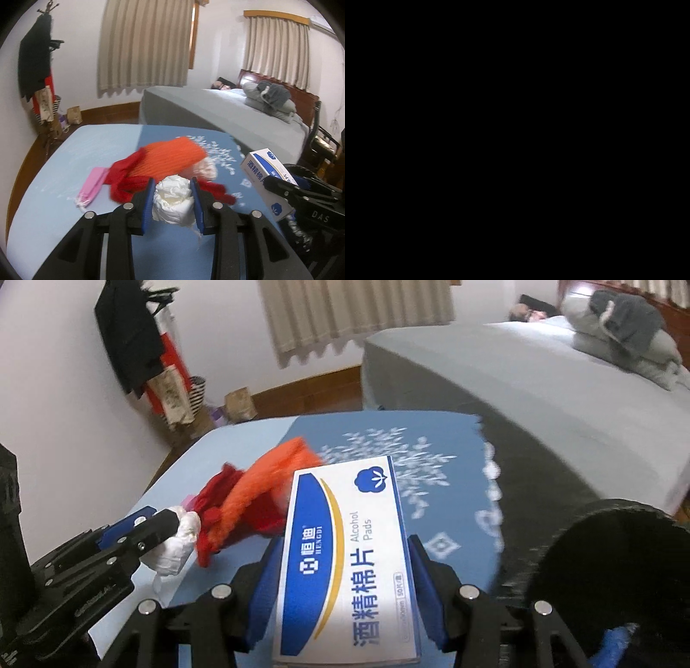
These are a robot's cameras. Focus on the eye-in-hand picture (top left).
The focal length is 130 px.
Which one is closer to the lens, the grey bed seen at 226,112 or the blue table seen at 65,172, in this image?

the blue table

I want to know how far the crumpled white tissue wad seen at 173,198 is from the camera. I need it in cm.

10.2 cm

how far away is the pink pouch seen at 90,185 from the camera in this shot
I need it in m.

0.201 m

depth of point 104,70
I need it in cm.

147.4 cm

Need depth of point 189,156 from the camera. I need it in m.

0.221 m

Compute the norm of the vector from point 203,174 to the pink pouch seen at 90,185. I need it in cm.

21.0 cm

